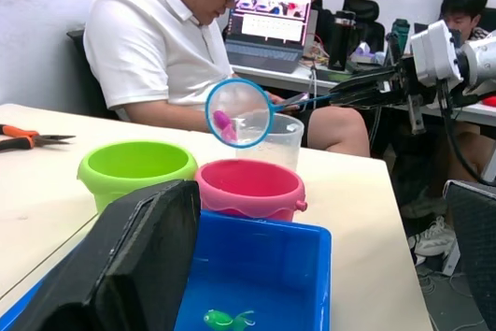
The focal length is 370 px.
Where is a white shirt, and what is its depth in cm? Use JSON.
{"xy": [149, 51], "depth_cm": 81.8}
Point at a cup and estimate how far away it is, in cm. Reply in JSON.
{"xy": [280, 147], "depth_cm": 45.8}
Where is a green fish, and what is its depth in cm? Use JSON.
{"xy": [219, 321], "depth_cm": 29.5}
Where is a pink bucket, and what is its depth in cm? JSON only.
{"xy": [243, 187], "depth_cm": 42.2}
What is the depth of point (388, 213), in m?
0.493
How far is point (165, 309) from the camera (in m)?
0.072
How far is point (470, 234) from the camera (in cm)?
8.6
